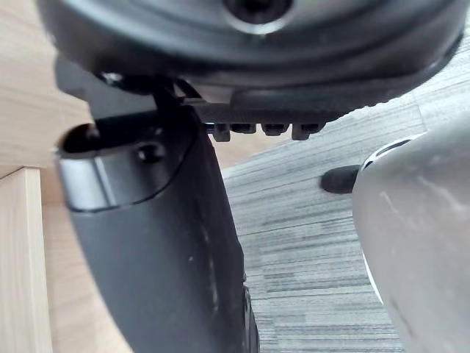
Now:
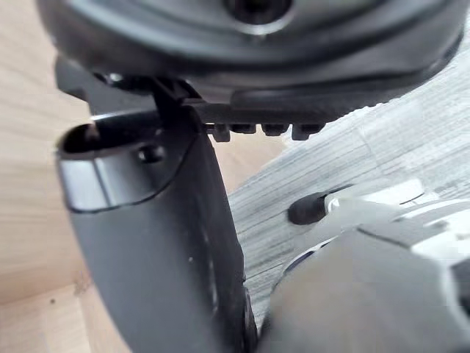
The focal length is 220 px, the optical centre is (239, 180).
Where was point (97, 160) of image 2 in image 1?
on the gripper
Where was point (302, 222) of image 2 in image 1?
[335, 190]
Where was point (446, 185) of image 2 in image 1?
out of view
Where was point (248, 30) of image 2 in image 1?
moved
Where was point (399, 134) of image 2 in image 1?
[461, 119]
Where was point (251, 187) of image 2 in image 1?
[289, 148]
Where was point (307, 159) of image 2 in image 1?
[354, 128]
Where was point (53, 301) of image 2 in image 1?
hidden
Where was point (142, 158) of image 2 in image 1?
on the gripper
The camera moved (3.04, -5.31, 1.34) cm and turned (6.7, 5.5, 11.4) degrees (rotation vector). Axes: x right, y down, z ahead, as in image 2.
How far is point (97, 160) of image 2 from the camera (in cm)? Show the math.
Same point in image 1: it moves with the camera, so can't triangulate
Depth by eye ≈ 4.1 cm
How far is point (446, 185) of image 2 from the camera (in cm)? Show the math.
Same point in image 1: out of view, so can't triangulate
Depth by eye ≈ 44.2 cm
